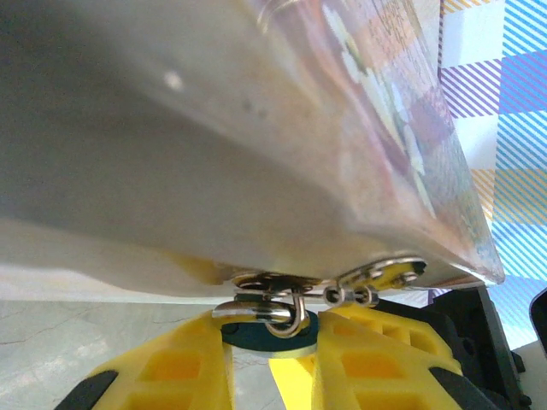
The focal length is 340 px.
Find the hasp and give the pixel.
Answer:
[376,275]

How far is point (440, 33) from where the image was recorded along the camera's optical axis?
57.7 cm

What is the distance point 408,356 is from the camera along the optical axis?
0.067 meters

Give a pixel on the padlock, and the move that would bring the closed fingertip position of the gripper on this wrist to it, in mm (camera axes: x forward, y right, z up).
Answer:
(272,336), offset (-9, 0, 3)

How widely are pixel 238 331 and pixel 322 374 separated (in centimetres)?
2.5

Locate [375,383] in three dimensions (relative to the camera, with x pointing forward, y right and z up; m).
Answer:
(0.059, 0.019, -0.031)

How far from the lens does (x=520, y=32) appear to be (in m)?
0.509

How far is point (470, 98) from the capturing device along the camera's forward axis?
22.05 inches

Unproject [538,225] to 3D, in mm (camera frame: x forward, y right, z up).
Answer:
(522, 424, -30)

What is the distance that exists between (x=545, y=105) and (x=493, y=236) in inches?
8.46

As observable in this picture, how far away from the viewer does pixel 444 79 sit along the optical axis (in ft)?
1.911

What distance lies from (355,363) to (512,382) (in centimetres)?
11.2

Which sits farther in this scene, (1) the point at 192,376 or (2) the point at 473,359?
(2) the point at 473,359

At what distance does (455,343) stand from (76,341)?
16.0 cm

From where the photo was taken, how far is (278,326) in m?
0.080

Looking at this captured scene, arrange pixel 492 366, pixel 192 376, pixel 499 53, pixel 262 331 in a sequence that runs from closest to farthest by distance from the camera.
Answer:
pixel 192 376
pixel 262 331
pixel 492 366
pixel 499 53

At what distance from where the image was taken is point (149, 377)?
0.220 ft

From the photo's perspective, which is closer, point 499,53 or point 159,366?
point 159,366

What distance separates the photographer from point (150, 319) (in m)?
0.173
